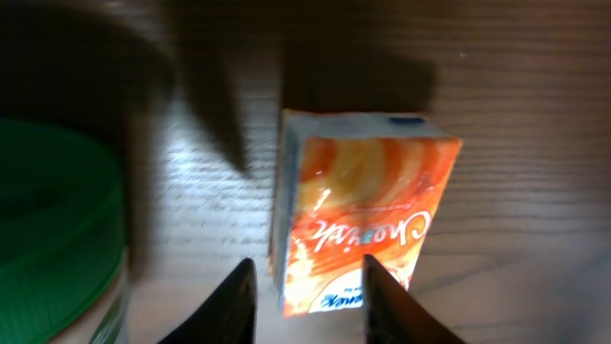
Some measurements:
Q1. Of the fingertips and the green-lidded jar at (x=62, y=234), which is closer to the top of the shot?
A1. The green-lidded jar at (x=62, y=234) is nearer the top of the shot than the fingertips.

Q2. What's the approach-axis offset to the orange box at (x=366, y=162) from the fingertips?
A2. About 0.9 centimeters.

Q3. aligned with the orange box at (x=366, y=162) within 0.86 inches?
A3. no

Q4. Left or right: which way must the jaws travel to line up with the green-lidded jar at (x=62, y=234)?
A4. Left, I think.

